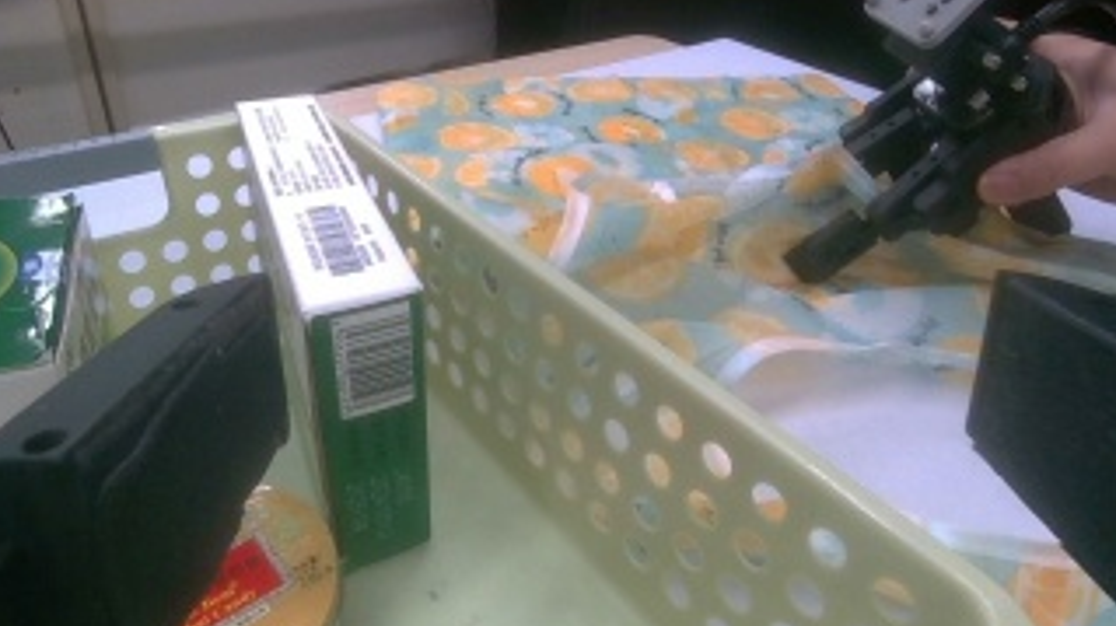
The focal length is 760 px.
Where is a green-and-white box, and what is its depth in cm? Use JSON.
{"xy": [348, 288], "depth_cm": 17.8}
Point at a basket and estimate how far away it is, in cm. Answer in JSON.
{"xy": [659, 543], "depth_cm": 19.8}
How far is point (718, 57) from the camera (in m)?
0.68
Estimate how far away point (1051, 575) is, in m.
0.23
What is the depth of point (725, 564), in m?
0.18
